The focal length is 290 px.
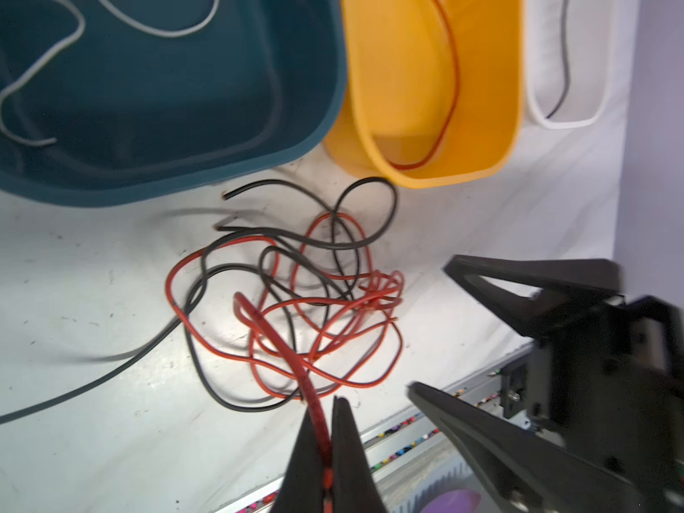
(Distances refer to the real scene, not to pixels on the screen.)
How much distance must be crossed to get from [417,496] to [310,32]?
16.50 inches

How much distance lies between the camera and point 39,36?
0.422ft

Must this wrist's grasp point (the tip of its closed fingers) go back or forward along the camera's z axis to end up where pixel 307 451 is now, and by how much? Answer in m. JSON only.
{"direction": "back", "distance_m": 0.024}

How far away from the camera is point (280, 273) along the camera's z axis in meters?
0.214

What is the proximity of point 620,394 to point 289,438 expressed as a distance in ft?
0.690

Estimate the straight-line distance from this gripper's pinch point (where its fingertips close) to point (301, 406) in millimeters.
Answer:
160

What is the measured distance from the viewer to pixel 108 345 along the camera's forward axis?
0.533 feet

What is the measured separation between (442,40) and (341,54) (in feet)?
0.555

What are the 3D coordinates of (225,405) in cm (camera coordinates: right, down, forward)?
(-8.0, 9.5, 19.5)

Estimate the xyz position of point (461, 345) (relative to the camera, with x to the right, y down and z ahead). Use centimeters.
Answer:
(13.7, 9.6, 34.2)

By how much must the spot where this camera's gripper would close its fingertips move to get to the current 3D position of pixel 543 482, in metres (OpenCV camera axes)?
(0.079, 0.028, 0.016)

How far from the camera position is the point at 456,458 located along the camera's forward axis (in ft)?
1.189

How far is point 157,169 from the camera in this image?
0.160 meters

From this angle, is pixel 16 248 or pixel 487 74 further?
pixel 487 74

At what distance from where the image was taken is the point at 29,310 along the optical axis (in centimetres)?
14.2

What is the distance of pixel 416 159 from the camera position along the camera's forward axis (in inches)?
10.51

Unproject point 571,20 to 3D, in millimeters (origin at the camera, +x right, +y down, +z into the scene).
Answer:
(247, -239, 320)

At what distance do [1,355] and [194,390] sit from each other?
0.098 metres

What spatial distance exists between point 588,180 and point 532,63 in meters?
0.221

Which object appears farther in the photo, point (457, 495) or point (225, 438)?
point (457, 495)

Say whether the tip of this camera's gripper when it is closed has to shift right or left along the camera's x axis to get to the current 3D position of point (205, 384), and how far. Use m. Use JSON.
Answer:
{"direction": "left", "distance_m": 0.085}

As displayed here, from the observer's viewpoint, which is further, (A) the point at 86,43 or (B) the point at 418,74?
(B) the point at 418,74

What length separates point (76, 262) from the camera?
0.150 m

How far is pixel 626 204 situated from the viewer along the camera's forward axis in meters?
0.581

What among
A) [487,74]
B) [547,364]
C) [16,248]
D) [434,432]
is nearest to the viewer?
[16,248]

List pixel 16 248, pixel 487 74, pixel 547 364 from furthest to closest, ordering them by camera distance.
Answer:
1. pixel 487 74
2. pixel 547 364
3. pixel 16 248
